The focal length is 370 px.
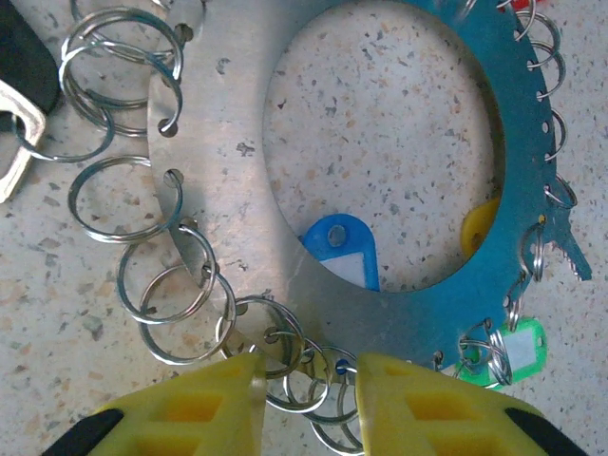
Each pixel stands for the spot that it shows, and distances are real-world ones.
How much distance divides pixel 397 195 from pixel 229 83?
2.40 inches

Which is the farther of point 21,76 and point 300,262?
point 300,262

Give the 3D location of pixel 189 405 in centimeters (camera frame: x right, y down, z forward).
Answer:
(-2.3, 3.4, 7.2)

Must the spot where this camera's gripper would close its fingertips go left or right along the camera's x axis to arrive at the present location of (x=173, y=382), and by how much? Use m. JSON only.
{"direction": "left", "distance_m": 0.028}

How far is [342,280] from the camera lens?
0.106 metres

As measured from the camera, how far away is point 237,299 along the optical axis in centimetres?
9.6

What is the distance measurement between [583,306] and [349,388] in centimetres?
12.6

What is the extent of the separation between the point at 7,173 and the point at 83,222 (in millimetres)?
17

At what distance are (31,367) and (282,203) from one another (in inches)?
2.69

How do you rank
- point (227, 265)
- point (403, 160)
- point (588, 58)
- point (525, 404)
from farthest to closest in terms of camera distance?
point (588, 58) → point (403, 160) → point (227, 265) → point (525, 404)

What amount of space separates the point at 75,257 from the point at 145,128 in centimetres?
3.3

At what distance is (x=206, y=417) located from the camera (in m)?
0.072

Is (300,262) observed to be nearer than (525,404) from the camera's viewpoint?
No

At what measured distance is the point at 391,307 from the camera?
0.110 metres

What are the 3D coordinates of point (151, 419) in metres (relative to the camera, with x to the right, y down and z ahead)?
(-0.026, 0.032, 0.062)

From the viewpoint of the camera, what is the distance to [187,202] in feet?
0.299

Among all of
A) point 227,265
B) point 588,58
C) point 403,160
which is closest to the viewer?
point 227,265

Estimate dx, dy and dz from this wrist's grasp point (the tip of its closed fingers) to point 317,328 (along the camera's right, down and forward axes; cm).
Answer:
(0.2, -0.8, 1.0)

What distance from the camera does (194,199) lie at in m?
0.092

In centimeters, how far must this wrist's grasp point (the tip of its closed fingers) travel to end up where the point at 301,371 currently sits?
1.0

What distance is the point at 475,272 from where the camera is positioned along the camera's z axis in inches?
4.97

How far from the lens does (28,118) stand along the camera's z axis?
0.247ft

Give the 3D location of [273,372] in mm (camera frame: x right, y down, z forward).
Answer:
(-8, 37, 98)

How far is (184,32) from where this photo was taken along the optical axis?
0.295 feet

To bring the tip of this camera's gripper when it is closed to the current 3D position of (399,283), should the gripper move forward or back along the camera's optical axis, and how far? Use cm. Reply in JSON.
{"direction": "forward", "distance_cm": 2.8}

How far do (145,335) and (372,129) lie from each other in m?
0.086
